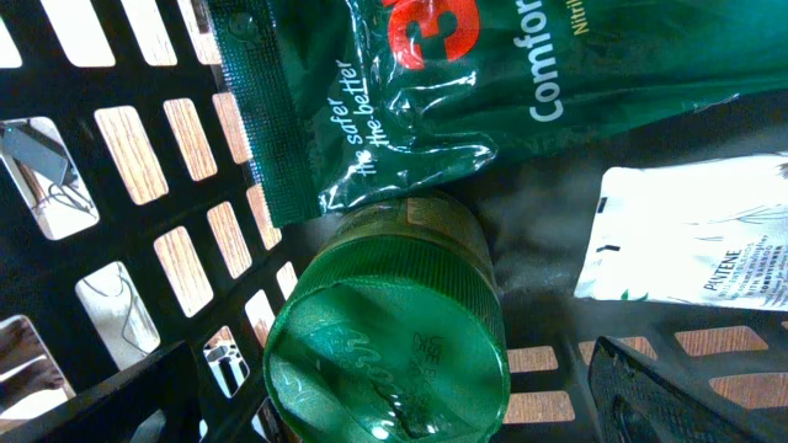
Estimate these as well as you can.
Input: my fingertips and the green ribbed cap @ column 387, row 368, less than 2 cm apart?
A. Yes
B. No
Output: A. Yes
